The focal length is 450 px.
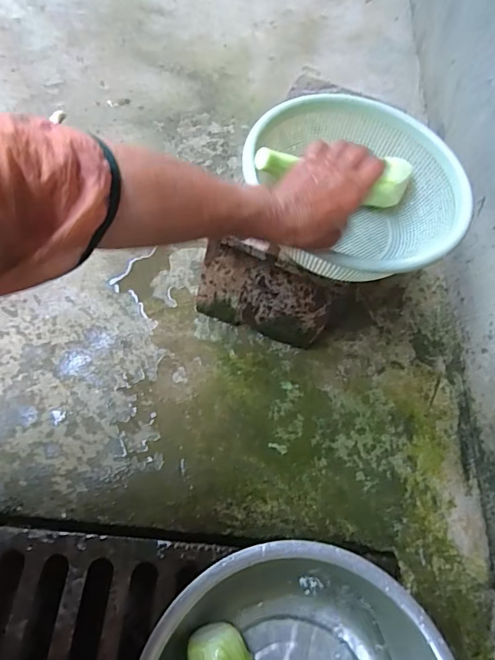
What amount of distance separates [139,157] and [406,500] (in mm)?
537

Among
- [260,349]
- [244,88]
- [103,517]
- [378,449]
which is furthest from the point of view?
[244,88]

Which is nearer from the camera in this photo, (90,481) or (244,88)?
(90,481)

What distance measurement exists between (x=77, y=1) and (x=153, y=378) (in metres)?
1.16

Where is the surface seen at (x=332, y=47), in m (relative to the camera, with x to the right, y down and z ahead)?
(0.231, -0.771, 1.225)

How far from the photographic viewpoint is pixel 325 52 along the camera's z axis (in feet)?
3.98

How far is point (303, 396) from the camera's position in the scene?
67.5 centimetres

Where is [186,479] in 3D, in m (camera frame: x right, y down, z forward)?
(-0.081, 0.199, 0.596)

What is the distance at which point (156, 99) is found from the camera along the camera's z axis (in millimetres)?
1019

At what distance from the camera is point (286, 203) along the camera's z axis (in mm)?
396

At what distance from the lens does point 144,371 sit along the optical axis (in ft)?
2.20

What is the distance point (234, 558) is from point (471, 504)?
0.34 meters

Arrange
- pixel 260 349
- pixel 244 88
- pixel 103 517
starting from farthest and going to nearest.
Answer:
pixel 244 88 → pixel 260 349 → pixel 103 517

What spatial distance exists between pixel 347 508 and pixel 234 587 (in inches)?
7.01

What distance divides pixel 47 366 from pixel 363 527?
1.623 ft

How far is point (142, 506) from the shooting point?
1.892 feet

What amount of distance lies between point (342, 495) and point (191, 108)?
878 mm

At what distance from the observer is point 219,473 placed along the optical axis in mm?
601

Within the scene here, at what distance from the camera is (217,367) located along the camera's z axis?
687mm

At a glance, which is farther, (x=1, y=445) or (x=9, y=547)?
(x=1, y=445)

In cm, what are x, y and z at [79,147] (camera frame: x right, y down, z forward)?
(-10.4, -11.3, 27.8)

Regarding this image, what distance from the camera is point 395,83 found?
1150 millimetres
